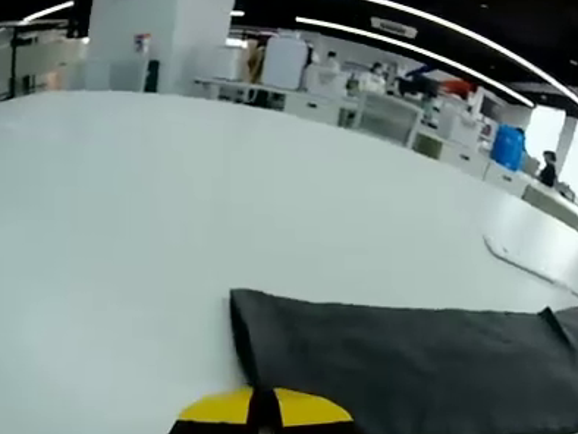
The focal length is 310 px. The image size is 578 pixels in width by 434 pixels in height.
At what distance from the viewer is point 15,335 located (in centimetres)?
11.0

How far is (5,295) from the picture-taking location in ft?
0.422

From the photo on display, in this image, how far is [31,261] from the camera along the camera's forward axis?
162 millimetres

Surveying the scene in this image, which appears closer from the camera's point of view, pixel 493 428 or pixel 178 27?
pixel 493 428

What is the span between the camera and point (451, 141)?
203.8 cm

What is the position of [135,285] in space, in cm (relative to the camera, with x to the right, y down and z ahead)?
(-9.4, 4.0, 17.2)

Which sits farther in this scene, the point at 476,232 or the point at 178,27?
the point at 178,27

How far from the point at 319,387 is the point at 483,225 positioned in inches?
17.37

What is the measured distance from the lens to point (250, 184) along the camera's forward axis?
351 millimetres

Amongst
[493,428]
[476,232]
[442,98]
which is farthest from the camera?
[442,98]

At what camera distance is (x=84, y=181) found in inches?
11.23

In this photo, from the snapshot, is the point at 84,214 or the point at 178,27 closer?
the point at 84,214

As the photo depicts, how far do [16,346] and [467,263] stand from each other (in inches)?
15.47

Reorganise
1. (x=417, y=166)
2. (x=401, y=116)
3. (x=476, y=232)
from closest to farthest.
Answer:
(x=476, y=232) < (x=417, y=166) < (x=401, y=116)

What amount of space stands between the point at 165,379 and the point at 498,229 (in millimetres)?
536

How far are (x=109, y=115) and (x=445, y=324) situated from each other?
735 mm

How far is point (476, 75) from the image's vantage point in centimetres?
543.8

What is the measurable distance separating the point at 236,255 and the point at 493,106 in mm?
5808

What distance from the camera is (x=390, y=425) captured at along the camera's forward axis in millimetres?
120

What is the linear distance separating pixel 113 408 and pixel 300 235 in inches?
7.92

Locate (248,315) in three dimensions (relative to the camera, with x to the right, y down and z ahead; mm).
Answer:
(-22, 53, 161)

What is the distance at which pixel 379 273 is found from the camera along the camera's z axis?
9.54 inches

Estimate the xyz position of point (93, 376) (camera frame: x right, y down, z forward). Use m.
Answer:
(-0.091, 0.072, 0.110)
